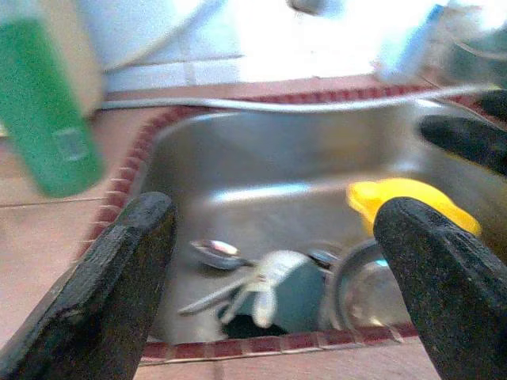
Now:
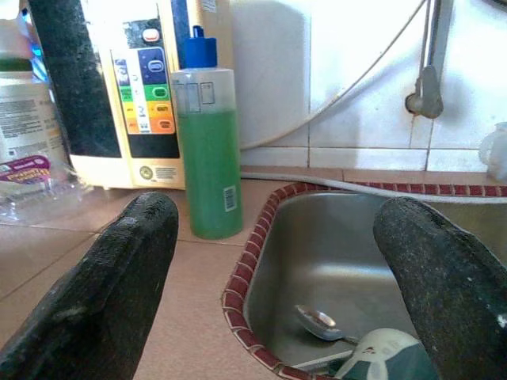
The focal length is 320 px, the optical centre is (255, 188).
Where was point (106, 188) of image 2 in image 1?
out of view
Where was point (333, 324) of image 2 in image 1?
[233, 251]
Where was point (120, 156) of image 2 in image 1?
out of view
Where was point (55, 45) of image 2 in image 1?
out of view
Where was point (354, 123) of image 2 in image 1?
[234, 27]
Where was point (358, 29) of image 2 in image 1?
out of view
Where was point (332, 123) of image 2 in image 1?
[208, 28]
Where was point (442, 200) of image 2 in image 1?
[329, 109]
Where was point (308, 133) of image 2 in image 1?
[183, 44]
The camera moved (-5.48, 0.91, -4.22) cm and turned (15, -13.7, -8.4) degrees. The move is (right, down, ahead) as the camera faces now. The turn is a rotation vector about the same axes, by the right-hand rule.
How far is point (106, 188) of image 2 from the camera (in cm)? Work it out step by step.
Match in image 1: out of view, so can't triangulate
Depth ≈ 45.8 cm
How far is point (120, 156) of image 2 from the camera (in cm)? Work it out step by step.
Match in image 1: out of view, so can't triangulate
Depth ≈ 41.8 cm
